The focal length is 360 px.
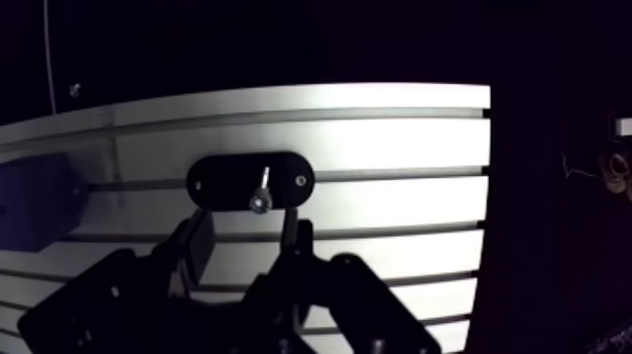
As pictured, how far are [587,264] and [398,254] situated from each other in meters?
1.686

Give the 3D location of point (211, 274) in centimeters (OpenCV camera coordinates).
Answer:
(-9.2, 7.9, 31.1)

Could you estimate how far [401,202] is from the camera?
29.6cm

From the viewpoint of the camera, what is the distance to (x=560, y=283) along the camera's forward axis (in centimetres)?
137.7

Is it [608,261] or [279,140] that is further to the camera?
[608,261]

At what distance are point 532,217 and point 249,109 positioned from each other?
55.84 inches

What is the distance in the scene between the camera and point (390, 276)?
0.312 metres

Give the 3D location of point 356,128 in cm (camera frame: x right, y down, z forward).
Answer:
(3.5, -4.6, 28.1)

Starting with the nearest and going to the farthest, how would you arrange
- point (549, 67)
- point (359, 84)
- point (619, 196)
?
1. point (359, 84)
2. point (549, 67)
3. point (619, 196)

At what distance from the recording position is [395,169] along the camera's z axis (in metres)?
0.295

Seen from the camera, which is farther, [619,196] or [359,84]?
[619,196]

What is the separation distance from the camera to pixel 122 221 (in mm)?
300

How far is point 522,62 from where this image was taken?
1.154m

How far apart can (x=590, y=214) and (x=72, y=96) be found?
1842 mm

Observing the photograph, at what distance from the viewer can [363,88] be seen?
0.274 m

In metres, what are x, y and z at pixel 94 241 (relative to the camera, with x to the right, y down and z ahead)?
(-0.216, 0.054, 0.307)

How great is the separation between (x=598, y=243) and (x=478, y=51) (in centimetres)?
114.3

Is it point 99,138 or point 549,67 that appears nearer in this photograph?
point 99,138

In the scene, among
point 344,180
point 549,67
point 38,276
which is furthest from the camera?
point 549,67

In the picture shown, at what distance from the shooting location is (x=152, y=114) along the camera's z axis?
27.8 cm

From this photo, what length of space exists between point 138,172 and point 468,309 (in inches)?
13.27

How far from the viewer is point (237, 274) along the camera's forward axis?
0.311 metres

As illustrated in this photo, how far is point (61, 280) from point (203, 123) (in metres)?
0.248
